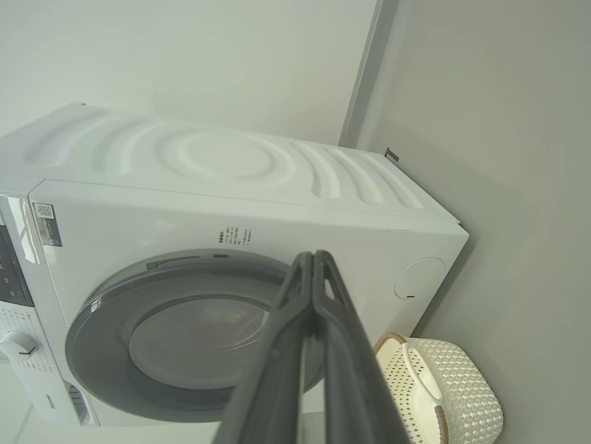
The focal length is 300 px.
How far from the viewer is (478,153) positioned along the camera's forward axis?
0.567 meters

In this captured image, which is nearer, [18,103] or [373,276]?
[373,276]

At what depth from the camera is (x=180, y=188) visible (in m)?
0.437

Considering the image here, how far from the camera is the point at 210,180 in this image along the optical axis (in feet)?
1.551

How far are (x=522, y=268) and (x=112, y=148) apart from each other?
682 mm

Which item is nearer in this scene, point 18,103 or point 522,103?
point 522,103

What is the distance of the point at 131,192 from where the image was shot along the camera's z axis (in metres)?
0.416

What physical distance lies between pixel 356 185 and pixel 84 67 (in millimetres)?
806

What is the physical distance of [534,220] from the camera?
17.52 inches

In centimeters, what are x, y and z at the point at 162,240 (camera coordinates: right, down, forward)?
(-18.6, 2.7, 43.9)

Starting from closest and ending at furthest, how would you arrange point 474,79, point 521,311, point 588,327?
point 588,327 < point 521,311 < point 474,79

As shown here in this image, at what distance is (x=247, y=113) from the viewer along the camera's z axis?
3.148 ft

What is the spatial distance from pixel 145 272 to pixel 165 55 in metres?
0.693

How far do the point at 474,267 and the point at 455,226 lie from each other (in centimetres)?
9.0

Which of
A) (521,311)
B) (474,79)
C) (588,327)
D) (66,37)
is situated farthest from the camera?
(66,37)

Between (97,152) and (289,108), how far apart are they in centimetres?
60.8

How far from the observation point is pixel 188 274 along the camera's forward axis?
43.4 centimetres

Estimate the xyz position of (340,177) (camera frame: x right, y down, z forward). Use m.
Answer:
(0.089, -0.086, 0.606)

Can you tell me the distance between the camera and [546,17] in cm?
44.5

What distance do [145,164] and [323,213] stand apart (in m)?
0.280

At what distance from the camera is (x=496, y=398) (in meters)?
0.477

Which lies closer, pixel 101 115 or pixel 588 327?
pixel 588 327

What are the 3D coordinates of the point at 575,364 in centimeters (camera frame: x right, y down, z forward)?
(36.8, 18.7, 36.6)
